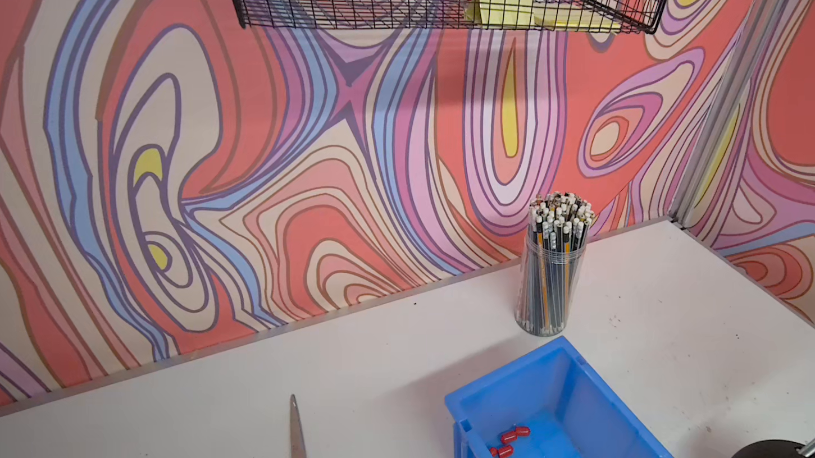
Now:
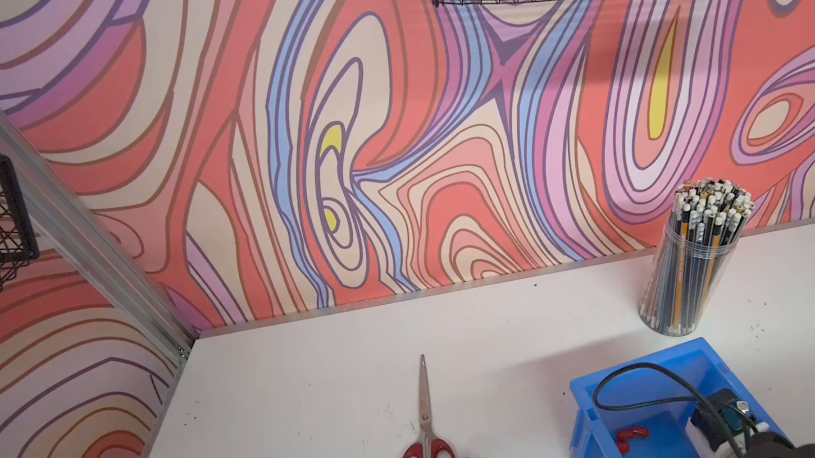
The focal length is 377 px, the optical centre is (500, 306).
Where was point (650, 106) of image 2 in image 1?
[502, 127]
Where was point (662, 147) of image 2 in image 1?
[519, 164]
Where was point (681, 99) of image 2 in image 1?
[529, 120]
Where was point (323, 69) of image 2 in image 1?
[124, 85]
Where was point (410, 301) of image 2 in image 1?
[274, 337]
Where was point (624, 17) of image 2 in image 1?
[466, 45]
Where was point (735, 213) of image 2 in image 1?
[579, 222]
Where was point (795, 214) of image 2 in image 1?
[638, 217]
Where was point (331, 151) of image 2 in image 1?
[148, 178]
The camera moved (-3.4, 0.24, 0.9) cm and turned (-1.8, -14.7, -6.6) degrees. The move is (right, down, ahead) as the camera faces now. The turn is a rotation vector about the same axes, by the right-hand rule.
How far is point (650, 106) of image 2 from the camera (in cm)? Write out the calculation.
Same point in image 1: (502, 127)
Lens distortion: small, but non-square pixels can throw off triangulation
Estimated depth ≈ 52.5 cm
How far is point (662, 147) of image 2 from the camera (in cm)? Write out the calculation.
Same point in image 1: (519, 164)
Lens distortion: small, but non-square pixels can throw off triangulation
Estimated depth ≈ 56.9 cm
